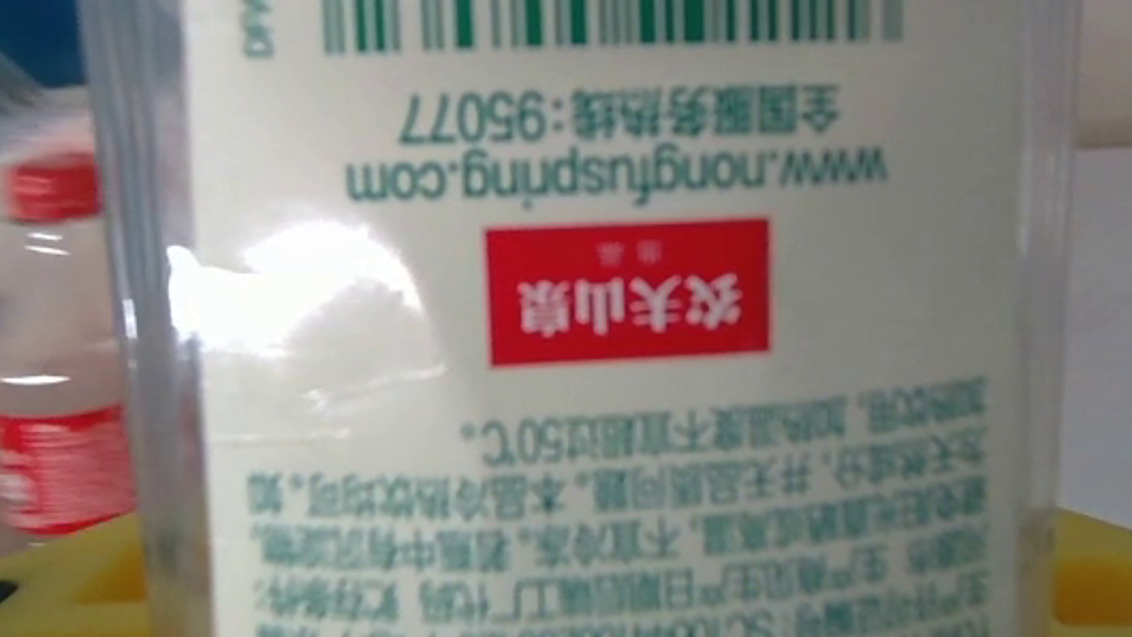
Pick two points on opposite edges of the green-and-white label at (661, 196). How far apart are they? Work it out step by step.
Physical size ≈ 5.0 cm
Opposite edges: (193, 196), (1017, 196)
Size in the image = 1017 − 193 = 824 px
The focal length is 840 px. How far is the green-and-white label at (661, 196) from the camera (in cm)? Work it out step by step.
Depth = focal length × physical size ÷ size in the image = 840 × 5.0 ÷ 824 = 5.1 cm
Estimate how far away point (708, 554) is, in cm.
4.9
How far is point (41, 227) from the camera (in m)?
0.306
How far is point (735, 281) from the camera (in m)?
0.048
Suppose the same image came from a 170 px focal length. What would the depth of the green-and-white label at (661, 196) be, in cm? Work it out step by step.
Depth = focal length × physical size ÷ size in the image = 170 × 5.0 ÷ 824 = 1.0 cm
